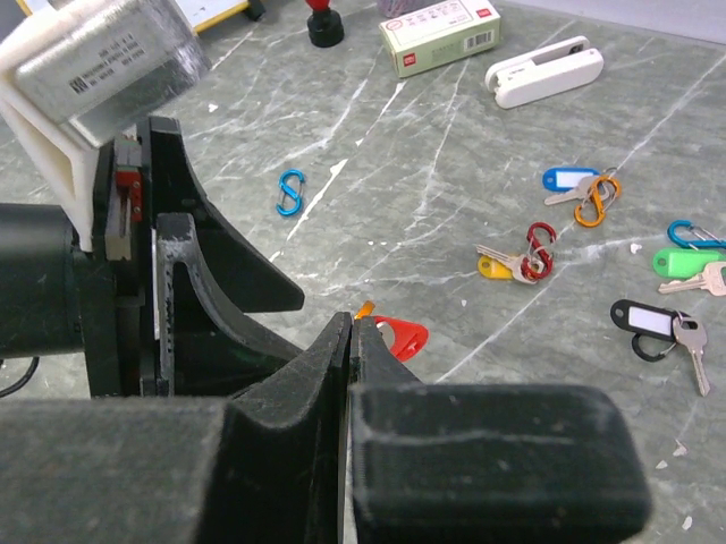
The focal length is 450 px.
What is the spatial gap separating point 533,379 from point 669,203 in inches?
7.51

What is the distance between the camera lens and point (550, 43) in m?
0.466

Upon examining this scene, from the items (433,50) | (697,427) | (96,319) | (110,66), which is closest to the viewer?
(110,66)

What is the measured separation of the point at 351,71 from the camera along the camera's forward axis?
48.7 centimetres

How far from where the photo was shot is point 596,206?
36.4cm

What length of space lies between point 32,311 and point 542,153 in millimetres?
387

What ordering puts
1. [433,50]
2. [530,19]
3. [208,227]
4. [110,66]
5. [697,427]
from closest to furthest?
[110,66] → [208,227] → [697,427] → [433,50] → [530,19]

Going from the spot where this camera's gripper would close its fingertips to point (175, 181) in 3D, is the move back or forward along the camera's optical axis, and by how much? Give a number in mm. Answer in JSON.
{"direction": "forward", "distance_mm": 48}

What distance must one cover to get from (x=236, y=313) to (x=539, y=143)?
34.1 centimetres

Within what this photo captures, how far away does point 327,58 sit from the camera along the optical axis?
504 millimetres

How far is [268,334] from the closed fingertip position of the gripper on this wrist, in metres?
0.051

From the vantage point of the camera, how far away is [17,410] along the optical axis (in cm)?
3.4

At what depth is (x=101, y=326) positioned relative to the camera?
0.481ft

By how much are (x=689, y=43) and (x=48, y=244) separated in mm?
558

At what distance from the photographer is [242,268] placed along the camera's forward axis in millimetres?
236

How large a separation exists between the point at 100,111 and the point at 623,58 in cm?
49.1

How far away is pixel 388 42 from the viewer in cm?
45.4

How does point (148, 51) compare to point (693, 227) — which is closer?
point (148, 51)

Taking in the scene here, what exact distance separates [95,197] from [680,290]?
364mm

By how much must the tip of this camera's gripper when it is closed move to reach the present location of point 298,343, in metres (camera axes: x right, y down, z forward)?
(-0.053, 0.041, 0.196)

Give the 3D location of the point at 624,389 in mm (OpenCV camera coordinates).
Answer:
(171, 81, 298)

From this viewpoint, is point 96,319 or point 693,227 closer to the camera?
point 96,319

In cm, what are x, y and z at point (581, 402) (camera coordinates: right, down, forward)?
(1.6, 1.0, 3.3)

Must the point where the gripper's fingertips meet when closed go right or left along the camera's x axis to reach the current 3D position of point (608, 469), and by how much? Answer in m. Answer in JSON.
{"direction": "right", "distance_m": 0.019}

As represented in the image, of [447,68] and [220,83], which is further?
[220,83]

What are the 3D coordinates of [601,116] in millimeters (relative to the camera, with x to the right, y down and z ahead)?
(214, -142, 411)

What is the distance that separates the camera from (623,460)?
0.031 m
